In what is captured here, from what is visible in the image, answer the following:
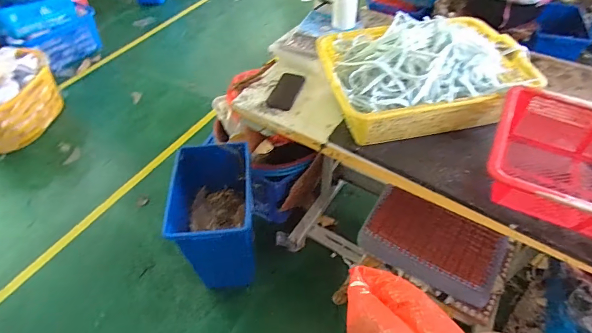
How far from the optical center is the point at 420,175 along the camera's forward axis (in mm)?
838

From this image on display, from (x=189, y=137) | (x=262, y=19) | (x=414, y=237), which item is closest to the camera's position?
(x=414, y=237)

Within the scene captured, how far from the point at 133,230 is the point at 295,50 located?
1.006 meters

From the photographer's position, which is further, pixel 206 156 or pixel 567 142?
pixel 206 156

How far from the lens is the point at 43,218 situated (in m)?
1.597

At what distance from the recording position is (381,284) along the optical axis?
1.630 ft

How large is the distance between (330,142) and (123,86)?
1695 mm

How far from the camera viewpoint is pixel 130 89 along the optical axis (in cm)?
212.6

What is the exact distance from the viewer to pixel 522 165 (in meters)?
0.845

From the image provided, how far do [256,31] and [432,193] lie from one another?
206.7 cm

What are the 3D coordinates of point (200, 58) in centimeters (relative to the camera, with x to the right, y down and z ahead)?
(-60.7, -68.9, 226.1)

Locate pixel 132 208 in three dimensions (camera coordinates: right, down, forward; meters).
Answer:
(-0.726, 0.187, 1.575)

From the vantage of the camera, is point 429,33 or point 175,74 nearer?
point 429,33

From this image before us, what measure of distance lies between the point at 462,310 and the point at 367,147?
0.481 meters

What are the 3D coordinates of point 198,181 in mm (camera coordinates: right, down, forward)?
(-366, 54, 1331)

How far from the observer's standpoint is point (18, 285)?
4.478 ft

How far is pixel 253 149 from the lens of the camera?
1.238 metres

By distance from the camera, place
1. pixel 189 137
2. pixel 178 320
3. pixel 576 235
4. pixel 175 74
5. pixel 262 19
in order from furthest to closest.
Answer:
pixel 262 19 > pixel 175 74 > pixel 189 137 > pixel 178 320 > pixel 576 235

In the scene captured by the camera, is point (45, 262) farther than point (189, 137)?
No

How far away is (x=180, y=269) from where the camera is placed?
55.37 inches

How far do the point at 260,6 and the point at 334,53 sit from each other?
6.020 ft

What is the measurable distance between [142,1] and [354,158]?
2.238m

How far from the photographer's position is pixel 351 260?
1.415 metres
